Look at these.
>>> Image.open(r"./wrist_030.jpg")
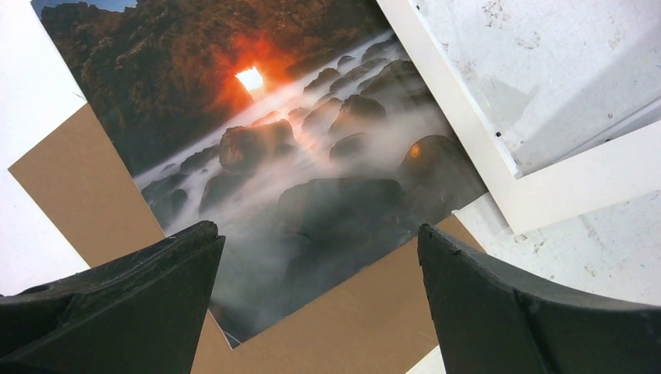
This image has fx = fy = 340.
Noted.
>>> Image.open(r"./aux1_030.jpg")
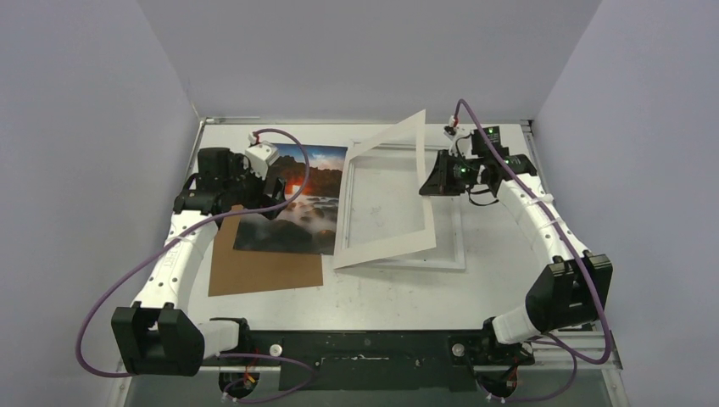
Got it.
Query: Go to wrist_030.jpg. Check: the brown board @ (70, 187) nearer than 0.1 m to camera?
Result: No
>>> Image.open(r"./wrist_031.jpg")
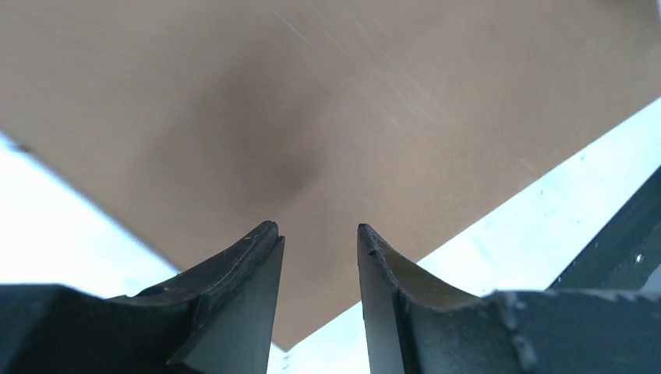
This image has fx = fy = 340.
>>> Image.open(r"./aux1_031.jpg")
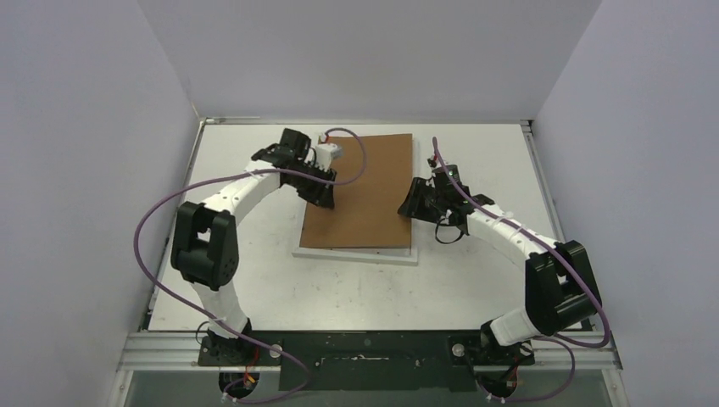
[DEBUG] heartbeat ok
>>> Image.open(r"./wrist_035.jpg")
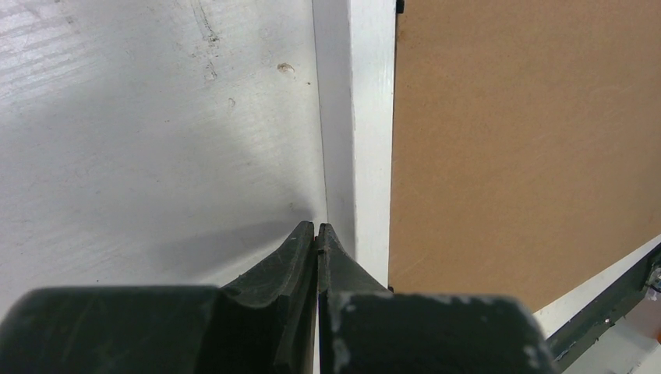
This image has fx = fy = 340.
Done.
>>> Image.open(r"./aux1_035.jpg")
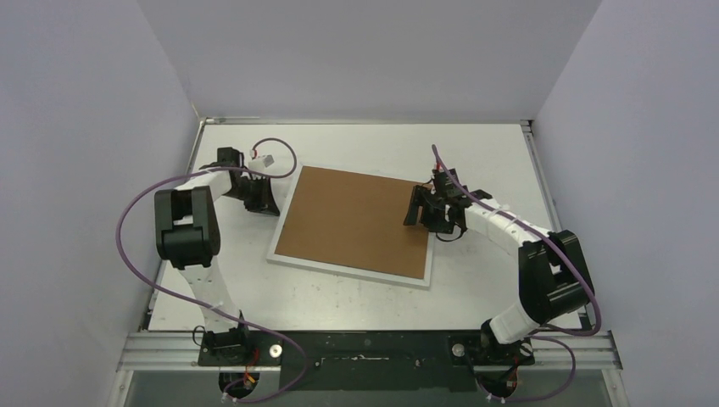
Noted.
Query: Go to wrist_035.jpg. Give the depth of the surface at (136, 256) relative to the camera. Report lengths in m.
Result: 0.127 m
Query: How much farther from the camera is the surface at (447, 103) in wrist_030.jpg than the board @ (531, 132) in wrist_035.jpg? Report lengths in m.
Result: 0.145 m
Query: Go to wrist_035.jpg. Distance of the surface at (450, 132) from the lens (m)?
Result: 0.152 m
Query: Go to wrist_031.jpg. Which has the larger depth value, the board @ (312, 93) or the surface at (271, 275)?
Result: The board @ (312, 93)
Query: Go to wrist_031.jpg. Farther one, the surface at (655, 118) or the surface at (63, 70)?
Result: The surface at (655, 118)
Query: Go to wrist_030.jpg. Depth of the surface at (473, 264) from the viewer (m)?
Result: 0.094 m
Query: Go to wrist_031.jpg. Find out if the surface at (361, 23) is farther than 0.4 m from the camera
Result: No
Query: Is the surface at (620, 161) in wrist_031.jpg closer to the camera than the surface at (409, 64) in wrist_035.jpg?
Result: No
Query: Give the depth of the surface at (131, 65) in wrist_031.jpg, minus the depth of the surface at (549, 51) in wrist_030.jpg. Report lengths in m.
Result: -0.174 m
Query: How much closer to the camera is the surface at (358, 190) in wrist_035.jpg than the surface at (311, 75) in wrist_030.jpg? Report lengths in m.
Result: 0.205 m
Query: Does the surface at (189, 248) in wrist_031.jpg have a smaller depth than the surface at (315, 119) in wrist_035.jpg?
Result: No
